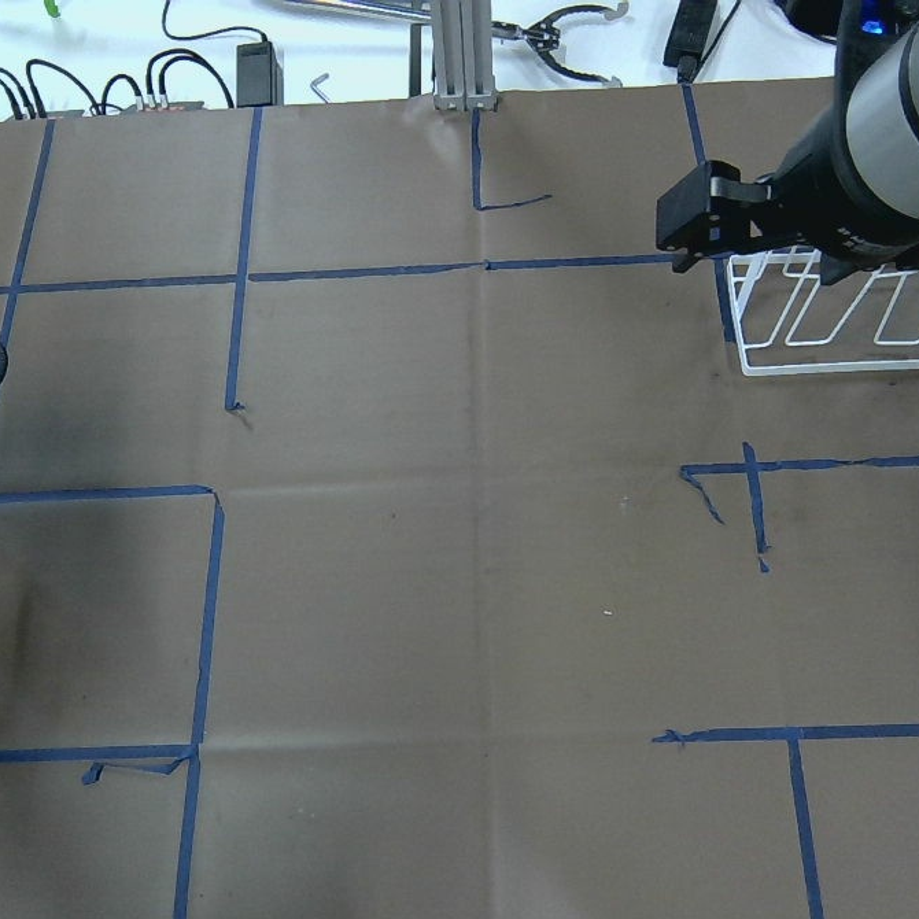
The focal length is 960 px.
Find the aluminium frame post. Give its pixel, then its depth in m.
(462, 29), 0.970 m
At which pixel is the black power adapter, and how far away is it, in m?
(261, 81), 1.195 m
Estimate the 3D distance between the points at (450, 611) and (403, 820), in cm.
17.7
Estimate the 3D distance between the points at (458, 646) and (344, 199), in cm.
50.9
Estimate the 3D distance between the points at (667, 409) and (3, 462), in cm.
63.4
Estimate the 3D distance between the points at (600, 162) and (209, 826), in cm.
76.3
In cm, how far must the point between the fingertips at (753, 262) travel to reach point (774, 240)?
8.7
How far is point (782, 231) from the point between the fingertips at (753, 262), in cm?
8.9
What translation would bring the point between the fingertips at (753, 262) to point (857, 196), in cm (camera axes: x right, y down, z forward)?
-0.5, 1.1, -16.2
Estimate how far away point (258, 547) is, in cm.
86.9
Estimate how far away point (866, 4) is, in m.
0.414
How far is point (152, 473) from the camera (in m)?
0.907
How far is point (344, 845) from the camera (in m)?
0.762
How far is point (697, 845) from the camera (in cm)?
74.5
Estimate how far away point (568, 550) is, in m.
0.852
